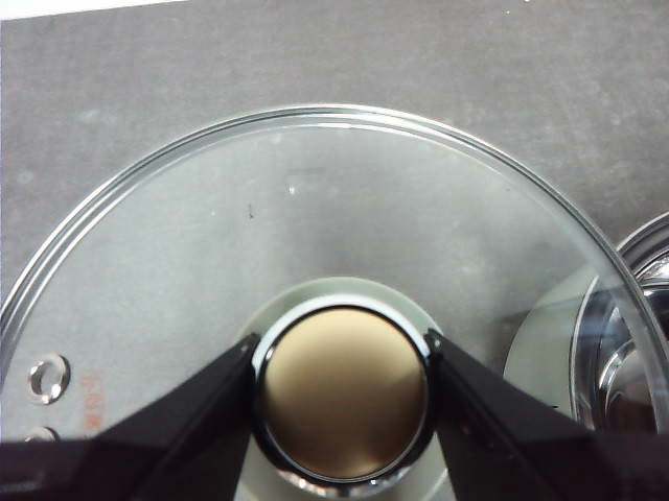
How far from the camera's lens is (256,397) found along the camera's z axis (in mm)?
110

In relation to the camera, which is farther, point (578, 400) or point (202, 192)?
point (202, 192)

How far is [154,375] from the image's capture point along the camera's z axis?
0.39 metres

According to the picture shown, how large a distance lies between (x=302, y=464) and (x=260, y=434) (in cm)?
1.1

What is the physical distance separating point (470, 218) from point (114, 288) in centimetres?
32.3

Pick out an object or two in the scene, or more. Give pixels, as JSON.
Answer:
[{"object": "glass you see grey table", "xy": [345, 198]}]

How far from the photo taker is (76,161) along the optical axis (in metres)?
0.47

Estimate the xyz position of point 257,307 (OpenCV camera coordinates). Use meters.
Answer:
(-0.073, 0.048, 0.407)

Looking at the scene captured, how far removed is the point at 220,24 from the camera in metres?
0.55

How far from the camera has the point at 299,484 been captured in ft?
0.34

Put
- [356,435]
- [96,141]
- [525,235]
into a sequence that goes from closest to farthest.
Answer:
[356,435] < [525,235] < [96,141]

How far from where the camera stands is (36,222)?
17.61 inches

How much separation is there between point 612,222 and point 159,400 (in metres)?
0.43

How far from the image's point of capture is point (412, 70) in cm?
50.7

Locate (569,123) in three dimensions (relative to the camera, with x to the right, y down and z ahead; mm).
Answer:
(221, -125, 466)

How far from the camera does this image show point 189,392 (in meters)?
0.09

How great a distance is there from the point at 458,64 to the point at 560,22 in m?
0.13

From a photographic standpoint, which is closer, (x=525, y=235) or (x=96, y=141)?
(x=525, y=235)
